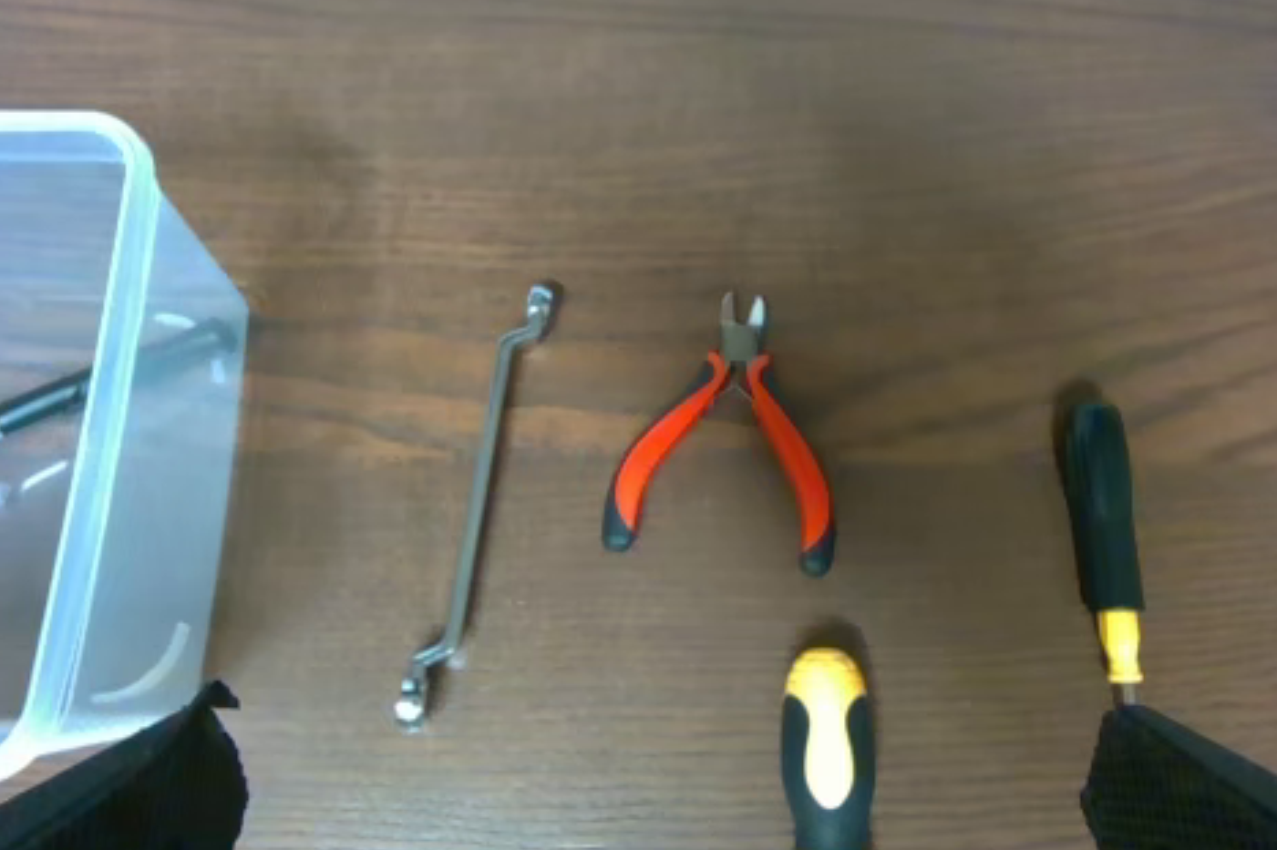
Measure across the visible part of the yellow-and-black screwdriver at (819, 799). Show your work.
Real size ≈ 2.5 cm
Endpoints: (788, 799), (870, 799)
Size in the image = 870 − 788 = 82 px
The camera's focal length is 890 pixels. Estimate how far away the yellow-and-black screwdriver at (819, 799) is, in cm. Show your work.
Depth = focal length × real size ÷ size in the image = 890 × 2.5 ÷ 82 = 27.1 cm
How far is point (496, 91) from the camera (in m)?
0.37
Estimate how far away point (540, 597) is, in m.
0.31
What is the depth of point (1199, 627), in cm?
31.1
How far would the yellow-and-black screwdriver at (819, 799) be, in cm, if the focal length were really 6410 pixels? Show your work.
Depth = focal length × real size ÷ size in the image = 6410 × 2.5 ÷ 82 = 195.4 cm
